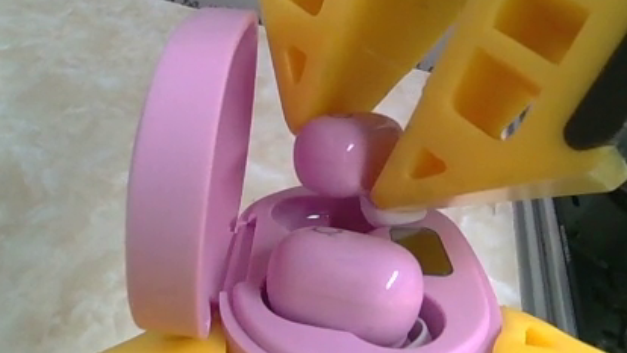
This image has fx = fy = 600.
Operator: Trimming the image from the top edge downward, which of the seated earbud at [341, 282] or the hinged lid at [184, 185] stays visible longer?
(a) the hinged lid (b) the seated earbud
Robot: b
Operator: Rotate the picture 90 degrees clockwise. Does the seated earbud at [341, 282] end up below or above the hinged lid at [184, 185]?
(a) below (b) above
Robot: a
